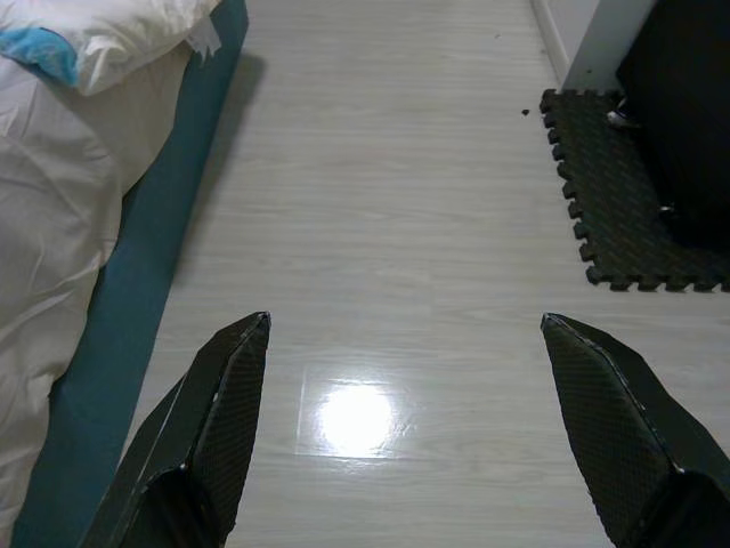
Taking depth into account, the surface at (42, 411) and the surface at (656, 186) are 1180 mm apart.
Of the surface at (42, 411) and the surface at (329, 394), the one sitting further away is the surface at (329, 394).
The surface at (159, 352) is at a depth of 865 mm.
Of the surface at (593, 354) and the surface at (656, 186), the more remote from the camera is the surface at (656, 186).
